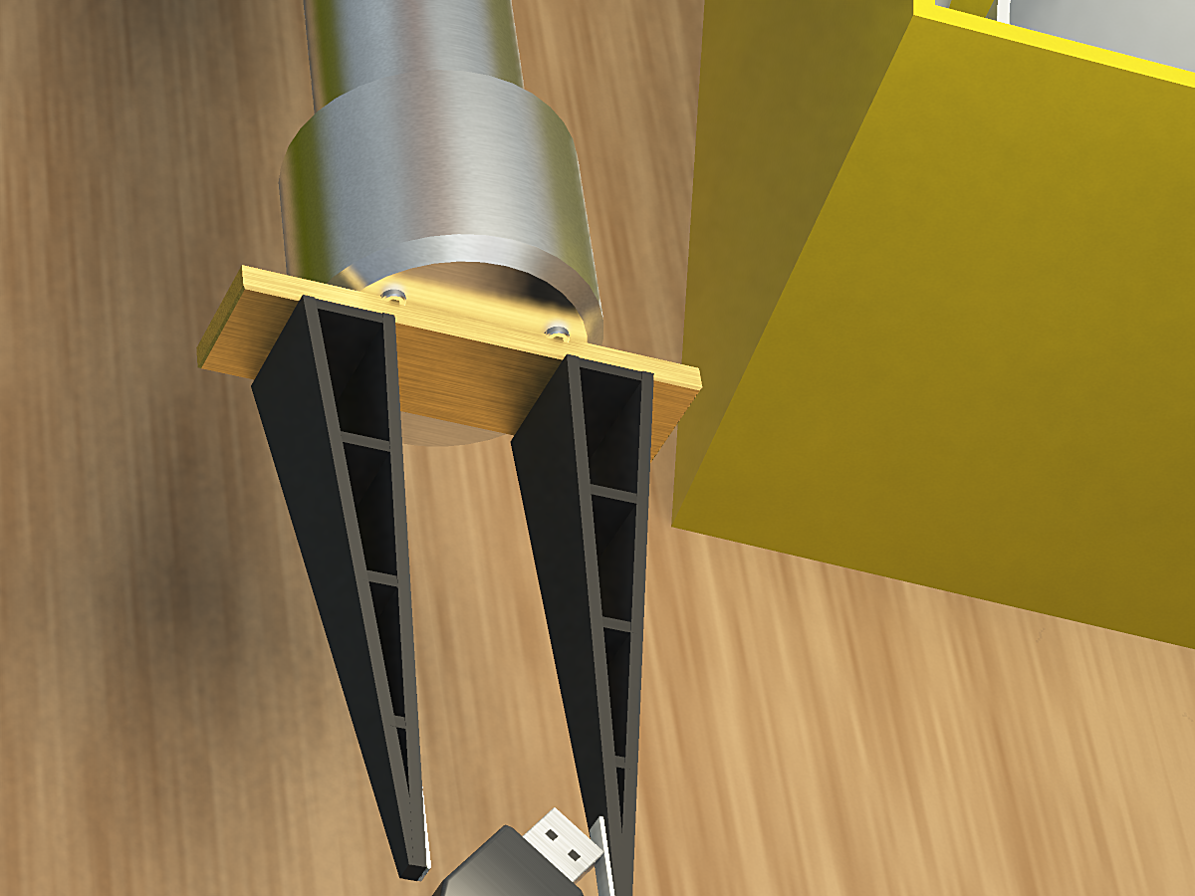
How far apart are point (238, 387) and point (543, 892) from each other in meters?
0.269

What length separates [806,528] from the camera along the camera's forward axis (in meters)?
0.931

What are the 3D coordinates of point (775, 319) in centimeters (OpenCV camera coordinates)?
(3.9, -2.8, 87.9)

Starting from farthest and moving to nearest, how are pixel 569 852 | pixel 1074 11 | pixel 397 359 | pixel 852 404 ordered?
pixel 1074 11 → pixel 852 404 → pixel 397 359 → pixel 569 852

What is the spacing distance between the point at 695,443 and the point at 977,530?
69 mm

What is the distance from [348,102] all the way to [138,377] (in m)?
0.163

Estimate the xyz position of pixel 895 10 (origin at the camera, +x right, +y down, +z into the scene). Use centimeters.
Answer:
(6.2, -9.1, 82.6)

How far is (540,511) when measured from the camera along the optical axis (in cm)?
75.5

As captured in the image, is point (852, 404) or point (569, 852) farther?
point (852, 404)

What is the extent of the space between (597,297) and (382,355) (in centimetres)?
4.8

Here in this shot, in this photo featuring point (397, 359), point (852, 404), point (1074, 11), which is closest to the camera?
point (397, 359)

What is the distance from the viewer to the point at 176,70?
984 millimetres

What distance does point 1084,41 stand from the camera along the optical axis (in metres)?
0.979

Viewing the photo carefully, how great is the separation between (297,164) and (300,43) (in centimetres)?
23.0

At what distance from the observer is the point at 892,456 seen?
0.910 meters

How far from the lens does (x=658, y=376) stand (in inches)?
30.22

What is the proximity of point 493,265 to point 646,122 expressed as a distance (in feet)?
0.915

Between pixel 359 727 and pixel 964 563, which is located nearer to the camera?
pixel 359 727

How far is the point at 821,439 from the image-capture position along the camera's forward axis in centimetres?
90.7

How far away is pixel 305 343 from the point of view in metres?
0.734

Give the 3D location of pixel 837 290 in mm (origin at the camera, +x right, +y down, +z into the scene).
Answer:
(53, -34, 871)

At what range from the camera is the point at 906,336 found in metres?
0.880
